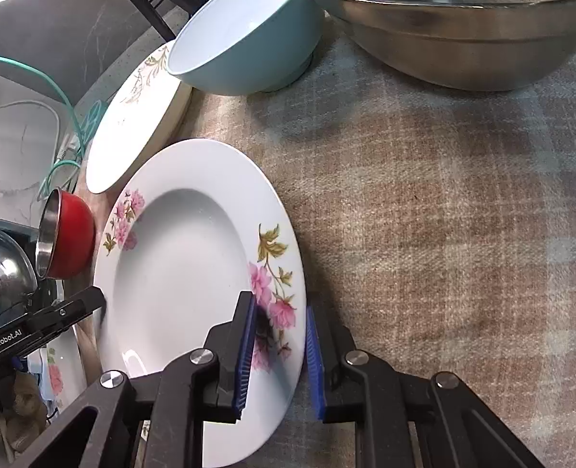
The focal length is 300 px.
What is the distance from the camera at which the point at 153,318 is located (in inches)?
7.16

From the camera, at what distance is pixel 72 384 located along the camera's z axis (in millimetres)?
273

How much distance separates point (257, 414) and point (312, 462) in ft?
0.18

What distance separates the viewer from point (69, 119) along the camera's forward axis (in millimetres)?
501

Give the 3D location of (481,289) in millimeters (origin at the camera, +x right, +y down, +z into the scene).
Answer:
(80, 23, 102)

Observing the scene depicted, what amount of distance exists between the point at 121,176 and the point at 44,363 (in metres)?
0.50

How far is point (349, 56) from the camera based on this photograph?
0.15 m

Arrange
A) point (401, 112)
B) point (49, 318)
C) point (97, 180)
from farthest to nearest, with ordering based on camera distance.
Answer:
point (97, 180), point (49, 318), point (401, 112)

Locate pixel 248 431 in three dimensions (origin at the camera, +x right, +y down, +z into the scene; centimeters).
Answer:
(-1.6, 8.3, 10.4)

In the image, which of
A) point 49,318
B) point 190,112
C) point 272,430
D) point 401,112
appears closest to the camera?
point 272,430

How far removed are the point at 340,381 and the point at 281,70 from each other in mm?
150

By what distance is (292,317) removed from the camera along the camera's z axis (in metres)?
0.11

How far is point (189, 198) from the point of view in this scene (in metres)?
0.16

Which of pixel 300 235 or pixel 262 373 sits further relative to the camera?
pixel 300 235

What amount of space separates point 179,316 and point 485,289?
16.3cm

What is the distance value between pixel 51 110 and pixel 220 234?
63.6 centimetres

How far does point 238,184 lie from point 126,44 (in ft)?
1.47

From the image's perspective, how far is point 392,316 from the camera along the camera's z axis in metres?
0.12

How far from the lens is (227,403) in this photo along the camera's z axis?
2.51 inches

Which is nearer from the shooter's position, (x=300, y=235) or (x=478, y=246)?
(x=478, y=246)

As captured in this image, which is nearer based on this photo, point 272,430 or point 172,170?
point 272,430

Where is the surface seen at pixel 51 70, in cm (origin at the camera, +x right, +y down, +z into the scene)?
(-46.6, -31.9, 37.8)

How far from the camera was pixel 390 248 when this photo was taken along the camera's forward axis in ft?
0.41
